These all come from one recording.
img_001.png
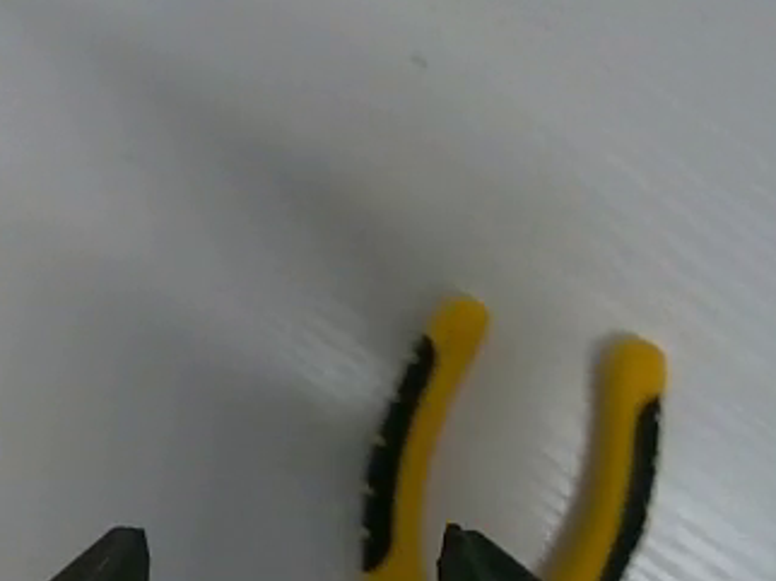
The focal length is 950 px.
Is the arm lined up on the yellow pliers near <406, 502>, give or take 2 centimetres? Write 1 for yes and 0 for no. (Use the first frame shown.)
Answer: 0
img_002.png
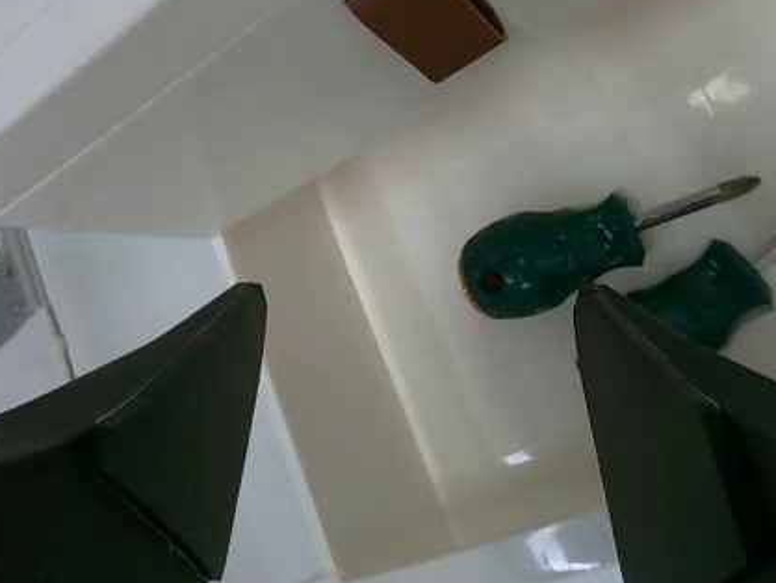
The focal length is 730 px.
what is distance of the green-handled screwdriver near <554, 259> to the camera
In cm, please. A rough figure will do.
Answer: Depth: 23 centimetres.
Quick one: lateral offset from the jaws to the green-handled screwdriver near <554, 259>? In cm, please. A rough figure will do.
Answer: 4 centimetres to the right, approximately.
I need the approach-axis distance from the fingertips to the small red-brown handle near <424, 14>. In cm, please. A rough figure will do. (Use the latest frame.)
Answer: 5 centimetres from the fingertips.
